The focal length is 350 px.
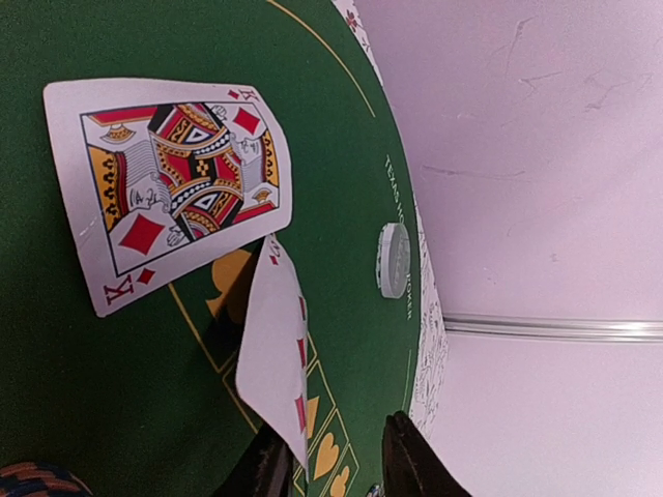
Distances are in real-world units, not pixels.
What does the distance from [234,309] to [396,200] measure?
200 mm

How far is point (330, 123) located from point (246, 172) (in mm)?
89

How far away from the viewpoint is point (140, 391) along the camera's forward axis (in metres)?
0.087

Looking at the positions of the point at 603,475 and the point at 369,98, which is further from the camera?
the point at 603,475

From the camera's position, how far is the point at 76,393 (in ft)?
0.223

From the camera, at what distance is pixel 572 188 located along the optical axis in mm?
353

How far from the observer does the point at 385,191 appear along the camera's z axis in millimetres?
269

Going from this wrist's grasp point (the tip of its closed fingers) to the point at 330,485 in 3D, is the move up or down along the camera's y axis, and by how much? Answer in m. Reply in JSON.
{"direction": "down", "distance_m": 0.106}

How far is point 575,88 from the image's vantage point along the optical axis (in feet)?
0.869

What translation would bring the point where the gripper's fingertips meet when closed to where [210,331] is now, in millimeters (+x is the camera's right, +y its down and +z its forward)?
(-43, -23, 20)

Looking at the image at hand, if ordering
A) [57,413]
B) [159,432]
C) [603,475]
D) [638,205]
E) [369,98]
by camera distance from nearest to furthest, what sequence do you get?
[57,413]
[159,432]
[369,98]
[638,205]
[603,475]

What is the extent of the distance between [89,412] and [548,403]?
2.122ft

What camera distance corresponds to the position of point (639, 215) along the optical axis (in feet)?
1.095

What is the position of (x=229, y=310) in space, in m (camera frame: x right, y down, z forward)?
(-0.037, 0.023, 0.122)

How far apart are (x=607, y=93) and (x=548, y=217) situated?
186mm

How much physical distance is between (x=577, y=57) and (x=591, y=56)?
0.047ft

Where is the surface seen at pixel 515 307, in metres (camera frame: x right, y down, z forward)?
(0.325, 0.108, 0.568)

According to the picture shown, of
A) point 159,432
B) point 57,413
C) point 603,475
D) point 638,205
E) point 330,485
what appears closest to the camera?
point 57,413

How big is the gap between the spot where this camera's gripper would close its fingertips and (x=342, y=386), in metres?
0.120

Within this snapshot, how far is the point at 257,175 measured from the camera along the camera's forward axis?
119 mm

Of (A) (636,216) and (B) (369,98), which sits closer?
(B) (369,98)

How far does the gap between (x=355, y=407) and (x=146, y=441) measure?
169 millimetres

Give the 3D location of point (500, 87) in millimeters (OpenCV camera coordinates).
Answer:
(165, -157, 297)

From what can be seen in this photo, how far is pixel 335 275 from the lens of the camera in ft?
0.642

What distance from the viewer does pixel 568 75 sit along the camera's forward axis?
25.8 cm

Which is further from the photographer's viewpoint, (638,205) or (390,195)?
(638,205)

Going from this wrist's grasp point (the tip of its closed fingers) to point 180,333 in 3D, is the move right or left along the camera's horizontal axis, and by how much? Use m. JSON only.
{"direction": "left", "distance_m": 0.049}
